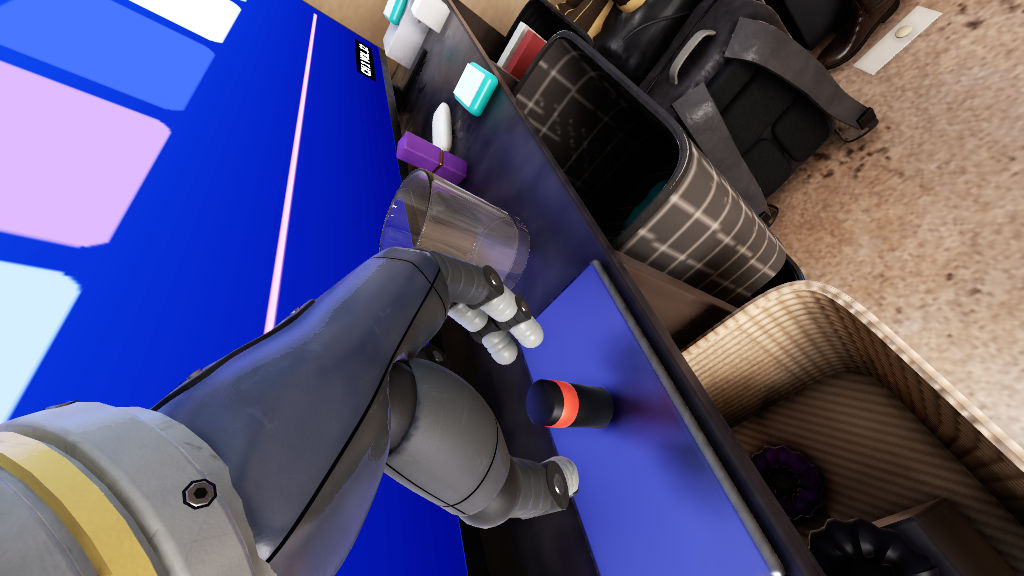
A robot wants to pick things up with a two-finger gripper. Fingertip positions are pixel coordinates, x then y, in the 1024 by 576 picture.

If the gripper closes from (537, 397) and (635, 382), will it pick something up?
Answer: Yes

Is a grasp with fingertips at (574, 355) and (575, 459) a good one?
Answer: Yes

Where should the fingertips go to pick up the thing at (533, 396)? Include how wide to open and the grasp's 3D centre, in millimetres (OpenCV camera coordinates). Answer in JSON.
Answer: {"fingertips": [[580, 449], [583, 363]], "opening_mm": 44, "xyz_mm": [37, 62, 210]}

